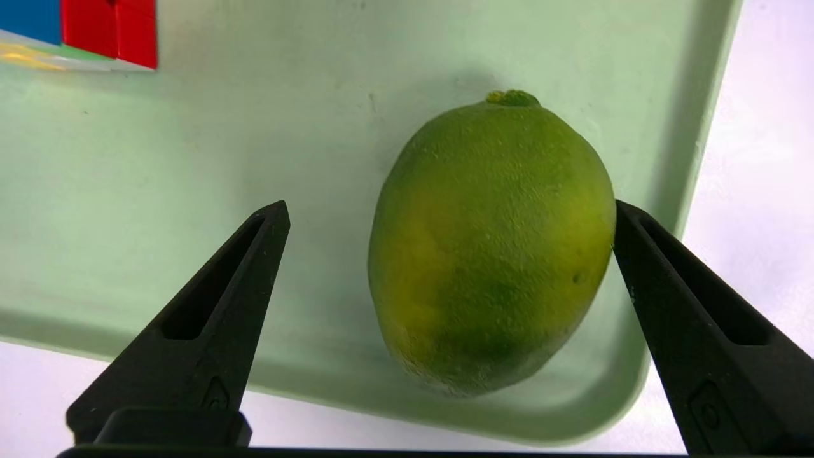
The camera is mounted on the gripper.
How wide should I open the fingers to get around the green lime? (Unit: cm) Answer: Approximately 5.8 cm.
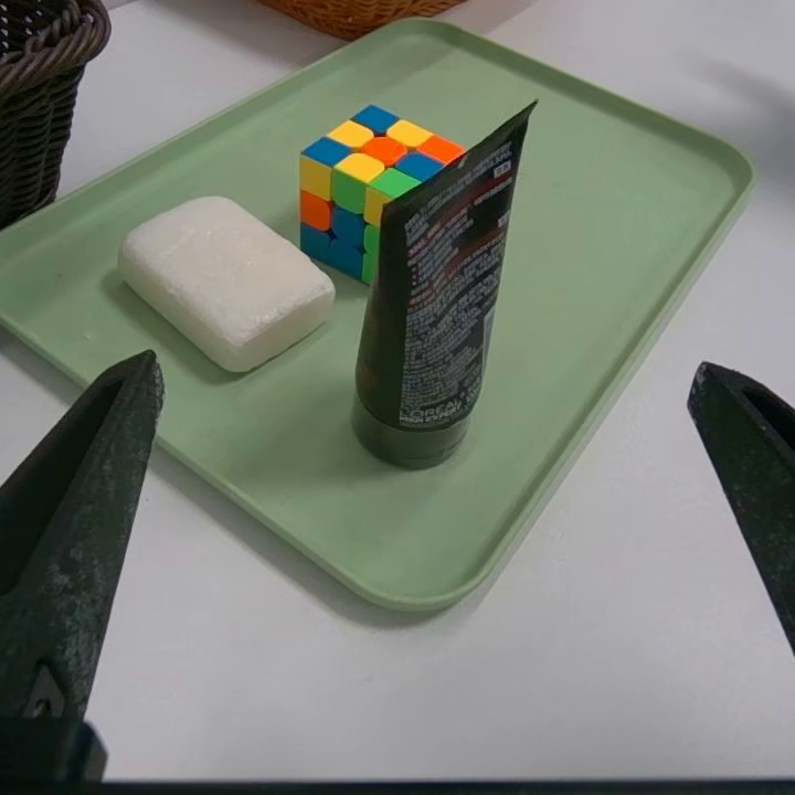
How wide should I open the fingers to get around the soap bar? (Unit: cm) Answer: Approximately 8.6 cm.
